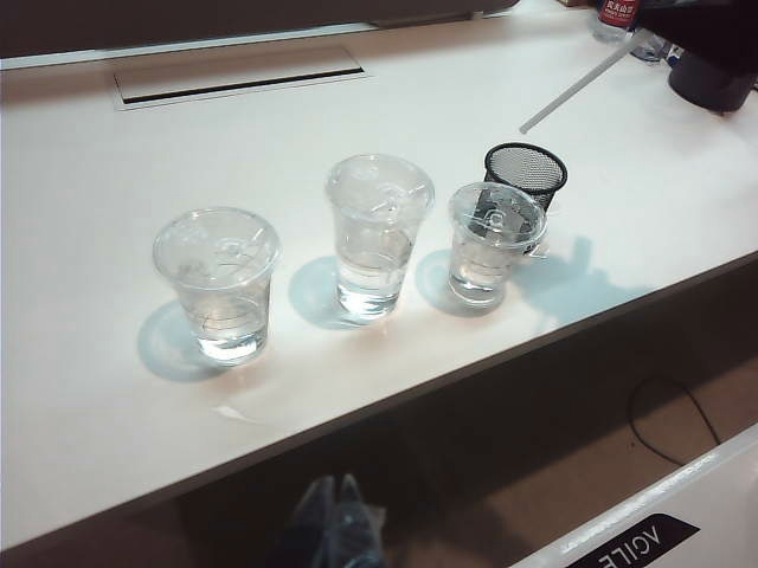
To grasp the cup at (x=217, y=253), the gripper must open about 8.7 centimeters.
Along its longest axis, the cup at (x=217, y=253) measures 13.7 centimeters.
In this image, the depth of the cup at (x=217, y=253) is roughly 42.6 centimeters.
